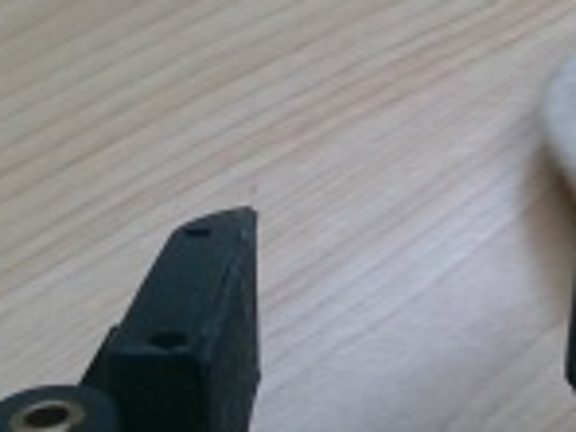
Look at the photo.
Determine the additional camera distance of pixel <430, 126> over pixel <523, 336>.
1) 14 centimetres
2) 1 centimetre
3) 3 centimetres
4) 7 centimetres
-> 3
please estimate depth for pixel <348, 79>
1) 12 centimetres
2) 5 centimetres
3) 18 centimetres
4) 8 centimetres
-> 3
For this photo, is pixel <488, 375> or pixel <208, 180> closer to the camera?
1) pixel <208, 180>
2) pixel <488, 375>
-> 2
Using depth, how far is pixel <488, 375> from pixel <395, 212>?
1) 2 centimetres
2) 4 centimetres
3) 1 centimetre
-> 2
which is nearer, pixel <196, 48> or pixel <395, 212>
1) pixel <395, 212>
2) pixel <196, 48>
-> 1
